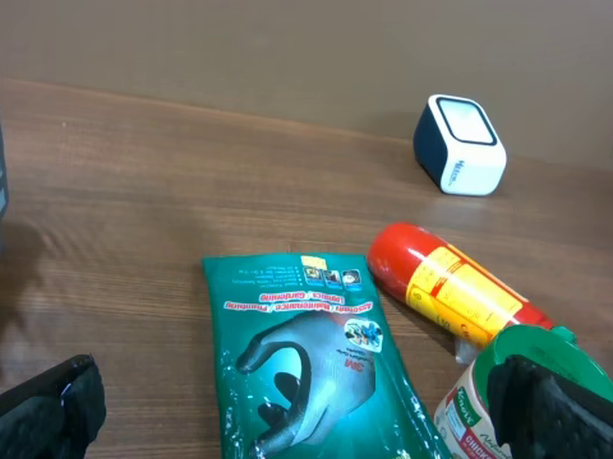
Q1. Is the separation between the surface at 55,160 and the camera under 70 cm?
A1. yes

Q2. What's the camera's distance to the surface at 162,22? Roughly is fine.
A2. 52 cm

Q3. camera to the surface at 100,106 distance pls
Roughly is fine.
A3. 52 cm

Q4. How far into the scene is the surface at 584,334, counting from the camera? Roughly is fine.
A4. 37 cm

